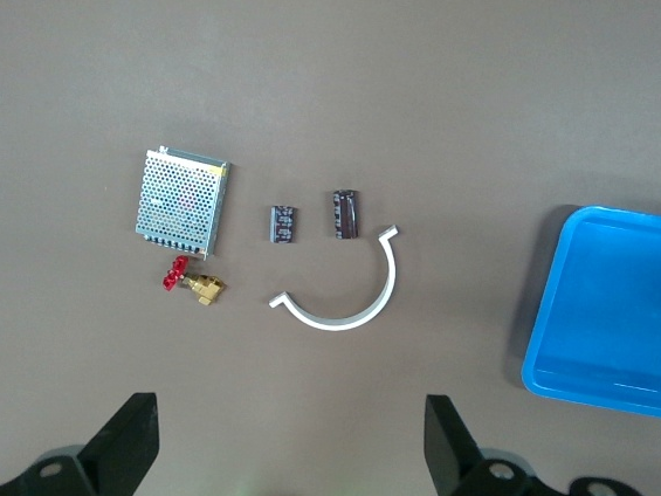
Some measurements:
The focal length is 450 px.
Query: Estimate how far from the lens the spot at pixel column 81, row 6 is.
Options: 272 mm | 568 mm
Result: 568 mm
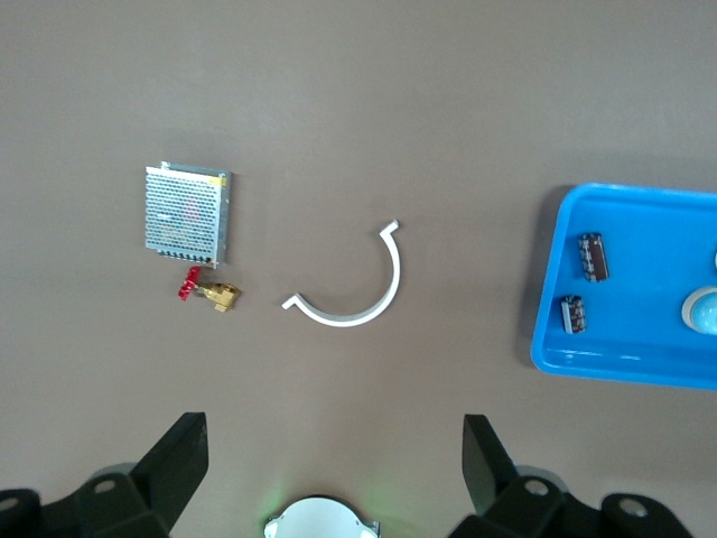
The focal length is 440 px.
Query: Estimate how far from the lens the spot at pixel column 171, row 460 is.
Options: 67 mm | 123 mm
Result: 123 mm
